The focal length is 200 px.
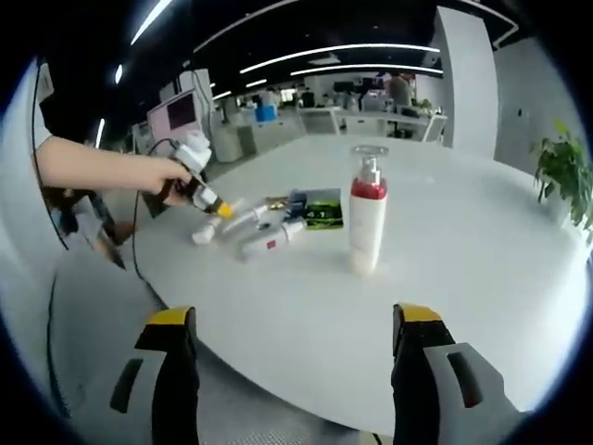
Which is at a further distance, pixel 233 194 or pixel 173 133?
pixel 173 133

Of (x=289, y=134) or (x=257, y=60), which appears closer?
(x=289, y=134)

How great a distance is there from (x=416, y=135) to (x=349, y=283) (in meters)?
4.119

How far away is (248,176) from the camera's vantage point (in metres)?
0.668

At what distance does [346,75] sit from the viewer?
391.0cm

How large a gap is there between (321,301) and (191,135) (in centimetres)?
36.1

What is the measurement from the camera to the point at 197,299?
0.842 feet

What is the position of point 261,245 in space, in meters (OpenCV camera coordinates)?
(-0.052, 0.036, 0.315)

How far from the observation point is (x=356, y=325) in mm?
196

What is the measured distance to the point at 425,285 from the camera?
0.710ft

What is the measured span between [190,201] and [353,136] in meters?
0.980

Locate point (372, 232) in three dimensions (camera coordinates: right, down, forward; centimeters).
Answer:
(8.9, 1.1, 21.2)

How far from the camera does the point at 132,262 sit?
1.147 feet

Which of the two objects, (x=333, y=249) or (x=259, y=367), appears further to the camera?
(x=333, y=249)

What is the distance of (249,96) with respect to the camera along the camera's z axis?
4.325 meters

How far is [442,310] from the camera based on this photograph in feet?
0.582

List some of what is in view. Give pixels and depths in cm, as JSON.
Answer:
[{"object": "white pump bottle", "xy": [369, 222], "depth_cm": 20.5}]

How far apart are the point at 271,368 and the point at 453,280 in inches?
10.55
